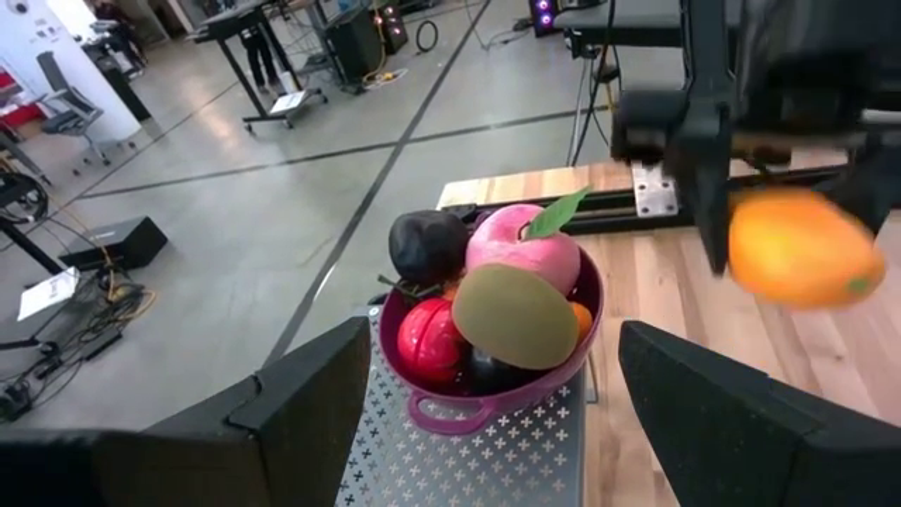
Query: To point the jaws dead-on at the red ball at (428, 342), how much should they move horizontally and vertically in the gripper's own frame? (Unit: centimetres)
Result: Left by 2.7 cm; down by 9.2 cm.
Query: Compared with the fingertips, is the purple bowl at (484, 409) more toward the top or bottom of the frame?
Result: Bottom.
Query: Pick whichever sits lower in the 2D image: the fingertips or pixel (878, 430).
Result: Pixel (878, 430).
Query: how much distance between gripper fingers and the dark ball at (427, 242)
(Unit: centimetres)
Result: Roughly 19.9 cm.
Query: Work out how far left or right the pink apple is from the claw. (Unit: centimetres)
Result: Right by 3.2 cm.
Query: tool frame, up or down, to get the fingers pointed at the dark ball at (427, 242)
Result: Down.
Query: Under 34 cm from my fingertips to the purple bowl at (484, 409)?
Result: Yep.
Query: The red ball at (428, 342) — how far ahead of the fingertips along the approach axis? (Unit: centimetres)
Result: Roughly 15.3 cm.
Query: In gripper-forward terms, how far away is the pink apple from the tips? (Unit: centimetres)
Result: Roughly 17.0 cm.
